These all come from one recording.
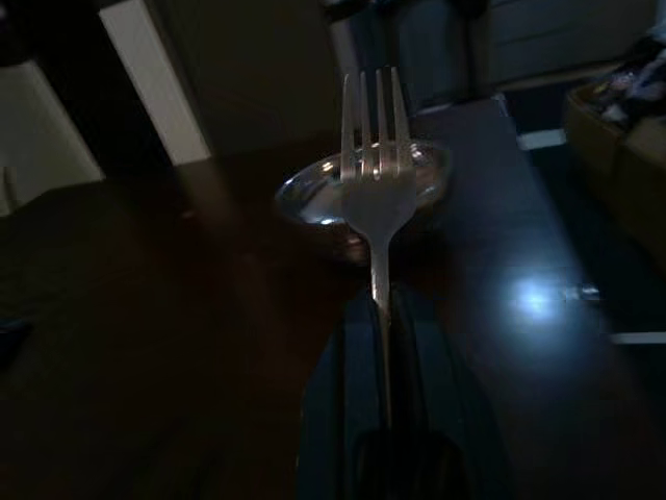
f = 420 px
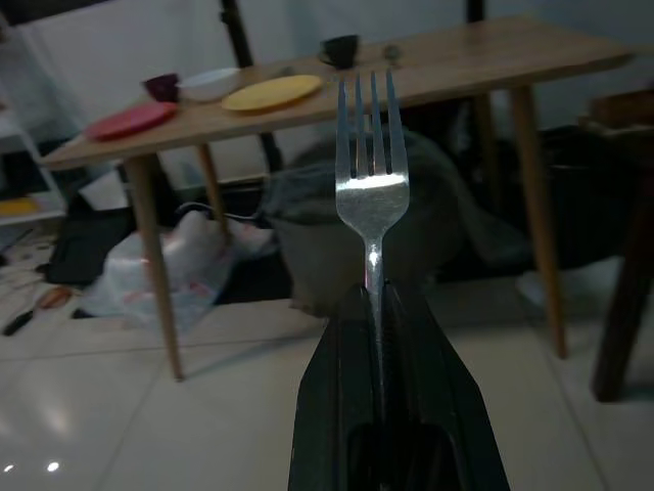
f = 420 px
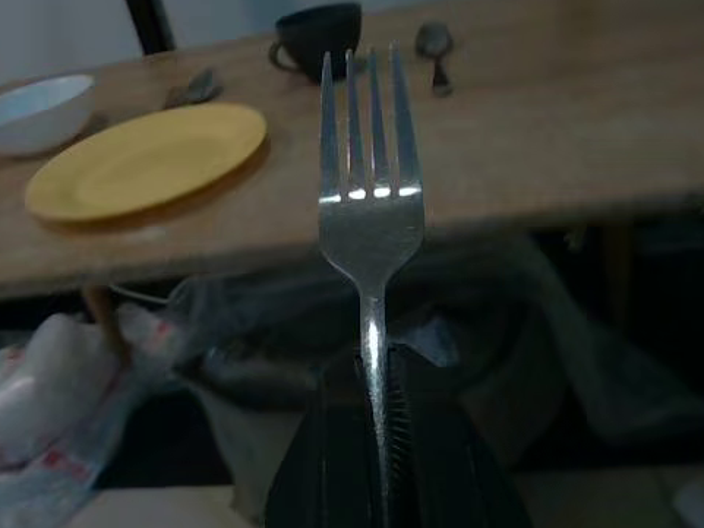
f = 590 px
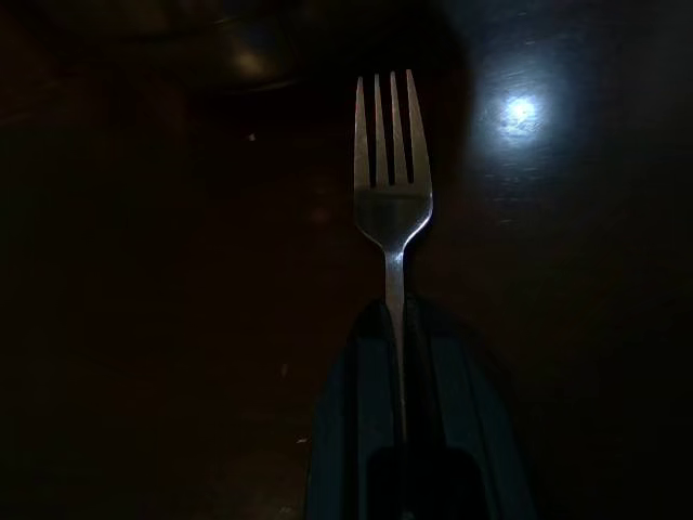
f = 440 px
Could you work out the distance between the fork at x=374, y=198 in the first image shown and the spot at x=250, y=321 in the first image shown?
25.1 cm
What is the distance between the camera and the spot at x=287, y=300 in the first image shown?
35.6 cm
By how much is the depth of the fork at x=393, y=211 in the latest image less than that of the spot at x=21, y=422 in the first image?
20.1 cm
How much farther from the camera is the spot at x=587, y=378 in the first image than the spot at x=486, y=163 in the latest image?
8.8 cm
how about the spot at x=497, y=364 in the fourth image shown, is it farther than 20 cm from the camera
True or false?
false
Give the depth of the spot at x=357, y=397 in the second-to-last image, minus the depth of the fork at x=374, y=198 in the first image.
-3.7 cm
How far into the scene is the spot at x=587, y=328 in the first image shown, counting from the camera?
24.9 cm
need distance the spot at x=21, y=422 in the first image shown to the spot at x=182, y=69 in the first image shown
96.0 cm
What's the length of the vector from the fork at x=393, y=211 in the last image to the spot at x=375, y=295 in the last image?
2.3 cm
